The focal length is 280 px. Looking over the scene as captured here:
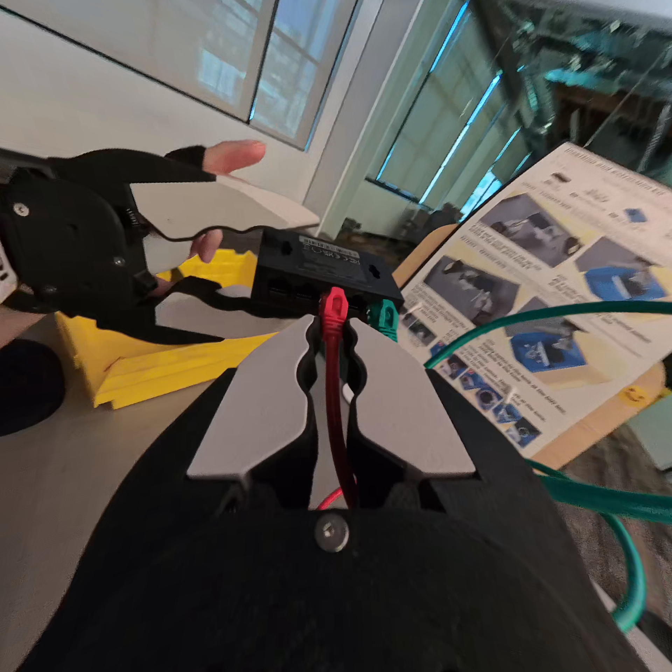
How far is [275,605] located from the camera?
4.2cm

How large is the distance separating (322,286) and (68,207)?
0.411 feet

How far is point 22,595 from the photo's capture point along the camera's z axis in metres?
0.214

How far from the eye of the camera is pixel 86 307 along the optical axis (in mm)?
157

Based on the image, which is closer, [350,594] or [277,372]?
[350,594]

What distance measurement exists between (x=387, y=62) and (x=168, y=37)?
182.6 cm

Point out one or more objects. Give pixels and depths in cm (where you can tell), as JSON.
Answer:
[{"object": "red cord", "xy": [336, 392]}, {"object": "switch", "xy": [320, 271], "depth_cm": 15.1}]

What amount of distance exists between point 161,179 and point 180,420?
12.2 cm

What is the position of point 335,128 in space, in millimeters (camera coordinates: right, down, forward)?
(-10, -2255, 3066)

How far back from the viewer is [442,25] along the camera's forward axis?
10.424 ft

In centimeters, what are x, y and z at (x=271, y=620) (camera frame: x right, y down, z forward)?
(-0.9, 4.1, 4.1)

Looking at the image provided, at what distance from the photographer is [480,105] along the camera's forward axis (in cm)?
448.7

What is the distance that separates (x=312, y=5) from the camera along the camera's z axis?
91.78 inches

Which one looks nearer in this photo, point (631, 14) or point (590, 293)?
point (590, 293)

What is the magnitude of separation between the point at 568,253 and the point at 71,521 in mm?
626

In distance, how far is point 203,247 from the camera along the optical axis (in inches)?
7.85

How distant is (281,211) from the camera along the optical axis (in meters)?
0.150

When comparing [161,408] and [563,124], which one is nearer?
[161,408]
